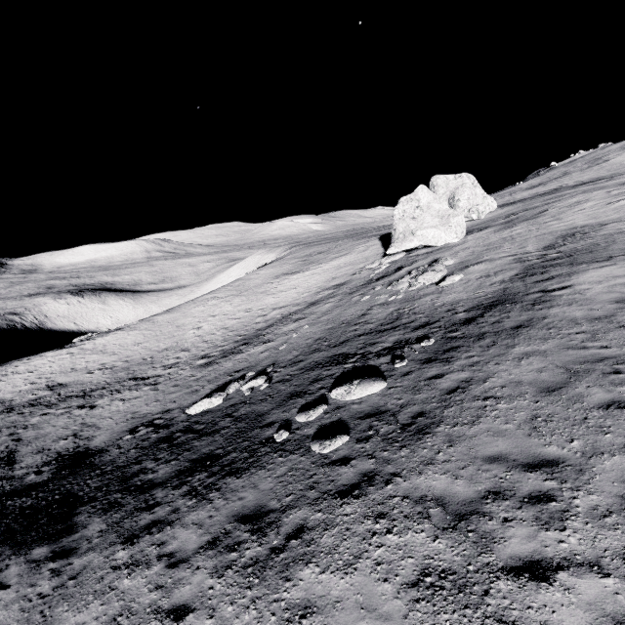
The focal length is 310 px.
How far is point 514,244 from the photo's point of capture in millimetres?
20688

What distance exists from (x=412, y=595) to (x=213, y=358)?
23.6 metres

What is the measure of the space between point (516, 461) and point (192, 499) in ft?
26.6

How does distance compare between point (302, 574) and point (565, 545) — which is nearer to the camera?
point (565, 545)

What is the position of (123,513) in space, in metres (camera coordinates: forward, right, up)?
(9.46, -5.72, -6.08)

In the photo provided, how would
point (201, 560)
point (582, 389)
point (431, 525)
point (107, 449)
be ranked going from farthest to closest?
point (107, 449)
point (582, 389)
point (201, 560)
point (431, 525)

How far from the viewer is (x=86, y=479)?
42.4 feet

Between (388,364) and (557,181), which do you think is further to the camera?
(557,181)

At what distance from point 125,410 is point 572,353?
78.2 feet

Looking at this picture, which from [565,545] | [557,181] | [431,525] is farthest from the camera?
[557,181]

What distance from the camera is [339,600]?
485 centimetres

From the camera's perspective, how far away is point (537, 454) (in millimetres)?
5949

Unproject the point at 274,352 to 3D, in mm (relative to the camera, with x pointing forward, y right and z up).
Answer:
(20922, -2517, -2648)

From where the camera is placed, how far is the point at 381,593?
4.72 metres

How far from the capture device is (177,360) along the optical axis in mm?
29531

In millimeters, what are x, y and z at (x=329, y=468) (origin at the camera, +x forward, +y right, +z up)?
(7707, 421, -3841)

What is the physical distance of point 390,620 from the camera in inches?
172

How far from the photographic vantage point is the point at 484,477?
589 centimetres

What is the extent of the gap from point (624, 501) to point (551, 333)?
242 inches

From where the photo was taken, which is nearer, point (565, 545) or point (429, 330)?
point (565, 545)

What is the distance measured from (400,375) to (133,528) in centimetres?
910

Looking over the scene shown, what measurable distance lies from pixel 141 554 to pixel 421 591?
660 cm

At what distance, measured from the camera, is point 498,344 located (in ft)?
33.9
